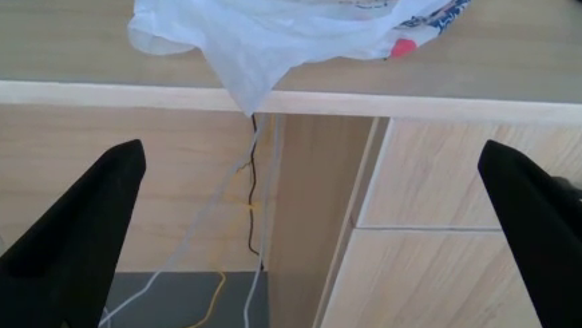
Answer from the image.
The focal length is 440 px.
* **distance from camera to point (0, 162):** 35 inches
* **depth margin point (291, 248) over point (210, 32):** 18 inches
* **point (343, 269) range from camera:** 17 inches
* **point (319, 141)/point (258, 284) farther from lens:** Point (258, 284)
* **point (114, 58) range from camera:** 12 inches
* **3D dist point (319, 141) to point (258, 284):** 29 inches
